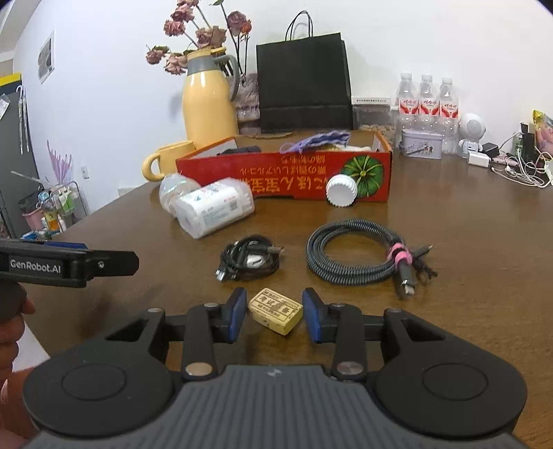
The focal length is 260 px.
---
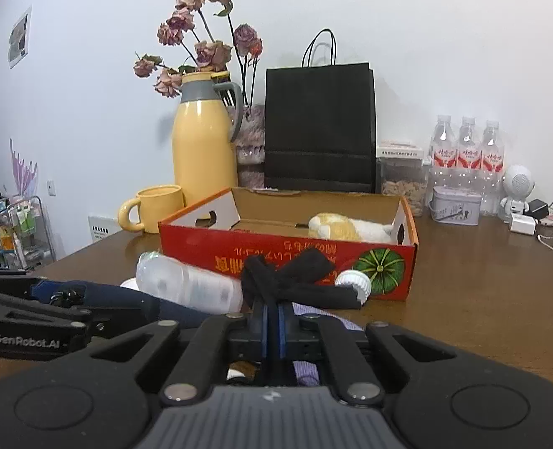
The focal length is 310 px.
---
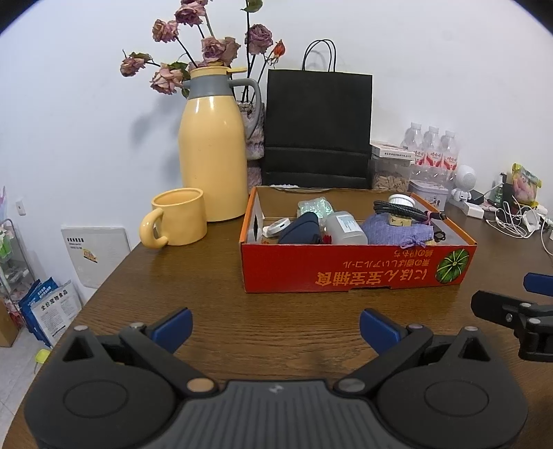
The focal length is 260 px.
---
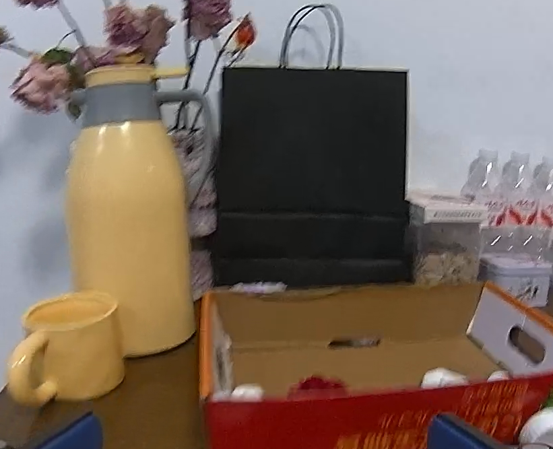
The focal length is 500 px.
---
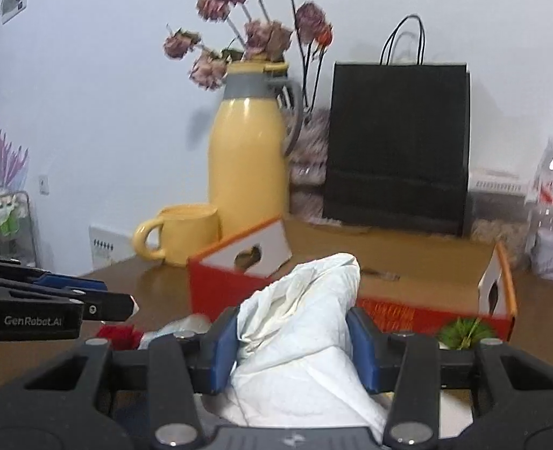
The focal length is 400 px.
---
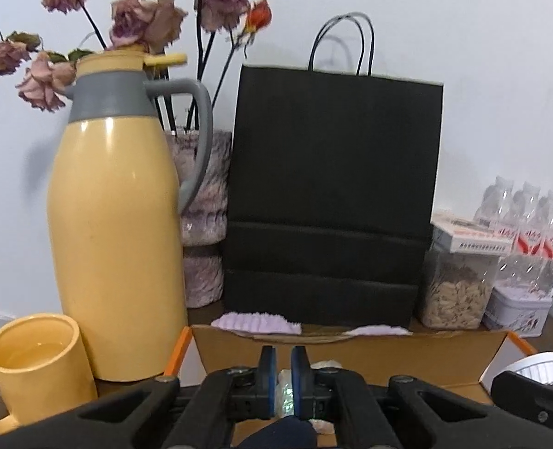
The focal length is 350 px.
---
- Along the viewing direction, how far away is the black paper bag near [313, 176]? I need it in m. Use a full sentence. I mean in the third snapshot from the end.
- Looking through the camera, the black paper bag near [313, 176] is about 0.668m away.
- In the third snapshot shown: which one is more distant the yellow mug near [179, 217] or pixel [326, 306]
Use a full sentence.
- Between pixel [326, 306] and the yellow mug near [179, 217], the one that lies farther from the camera is the yellow mug near [179, 217].
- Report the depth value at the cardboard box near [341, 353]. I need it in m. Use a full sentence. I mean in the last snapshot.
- The distance from the camera to the cardboard box near [341, 353] is 0.288m.
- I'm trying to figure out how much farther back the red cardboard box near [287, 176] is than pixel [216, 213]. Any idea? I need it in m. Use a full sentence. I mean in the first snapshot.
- From the viewpoint, the red cardboard box near [287, 176] is farther than pixel [216, 213] by approximately 0.059m.
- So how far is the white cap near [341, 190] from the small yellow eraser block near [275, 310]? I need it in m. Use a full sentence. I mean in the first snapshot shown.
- The white cap near [341, 190] and the small yellow eraser block near [275, 310] are 0.207m apart.
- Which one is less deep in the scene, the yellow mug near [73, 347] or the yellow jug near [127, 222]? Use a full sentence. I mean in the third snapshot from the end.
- Measured from the camera, the closer of the yellow mug near [73, 347] and the yellow jug near [127, 222] is the yellow mug.
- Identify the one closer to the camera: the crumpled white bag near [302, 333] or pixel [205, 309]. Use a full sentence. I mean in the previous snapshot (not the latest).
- The nearer to the camera, of the crumpled white bag near [302, 333] and pixel [205, 309], is the crumpled white bag near [302, 333].
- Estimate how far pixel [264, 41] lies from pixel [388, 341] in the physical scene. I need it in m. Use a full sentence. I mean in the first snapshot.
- The distance separating pixel [388, 341] and pixel [264, 41] is roughly 0.875m.
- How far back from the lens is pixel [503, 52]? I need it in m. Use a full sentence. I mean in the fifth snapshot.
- Pixel [503, 52] is at a depth of 0.609m.
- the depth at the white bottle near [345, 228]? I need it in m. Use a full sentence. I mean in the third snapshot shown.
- The white bottle near [345, 228] sits 0.322m from the camera.
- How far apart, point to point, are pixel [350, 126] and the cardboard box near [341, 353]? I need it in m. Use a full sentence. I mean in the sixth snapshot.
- As the crow flies, pixel [350, 126] to the cardboard box near [341, 353] is 0.259m.
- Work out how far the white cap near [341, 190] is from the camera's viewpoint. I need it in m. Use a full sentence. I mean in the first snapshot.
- The white cap near [341, 190] has a depth from the camera of 0.314m.
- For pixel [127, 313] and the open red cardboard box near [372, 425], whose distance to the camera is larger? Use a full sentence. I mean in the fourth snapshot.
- Comparing the open red cardboard box near [372, 425] and pixel [127, 313], the more distant object is pixel [127, 313].
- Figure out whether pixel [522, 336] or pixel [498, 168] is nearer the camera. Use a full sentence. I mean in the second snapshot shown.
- Comparing pixel [498, 168] with pixel [522, 336], the nearer to the camera is pixel [522, 336].
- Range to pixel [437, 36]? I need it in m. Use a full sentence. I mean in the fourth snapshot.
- Pixel [437, 36] lies at roughly 0.741m from the camera.
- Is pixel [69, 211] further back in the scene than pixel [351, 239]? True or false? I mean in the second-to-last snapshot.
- True.
